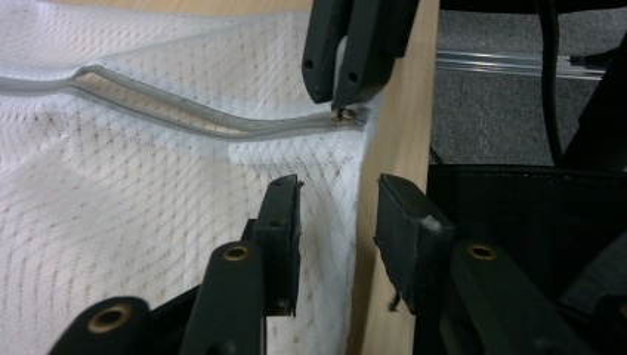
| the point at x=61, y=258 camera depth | 122 millimeters |
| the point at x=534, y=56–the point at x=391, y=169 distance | 1178 millimeters |
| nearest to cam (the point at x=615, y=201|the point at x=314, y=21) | the point at x=314, y=21 |
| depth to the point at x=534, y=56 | 1021 millimeters |
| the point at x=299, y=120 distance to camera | 147 millimeters |
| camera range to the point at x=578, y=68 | 999 millimeters |
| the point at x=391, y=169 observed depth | 136 millimeters |
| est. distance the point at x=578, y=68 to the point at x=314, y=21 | 1255 millimeters |
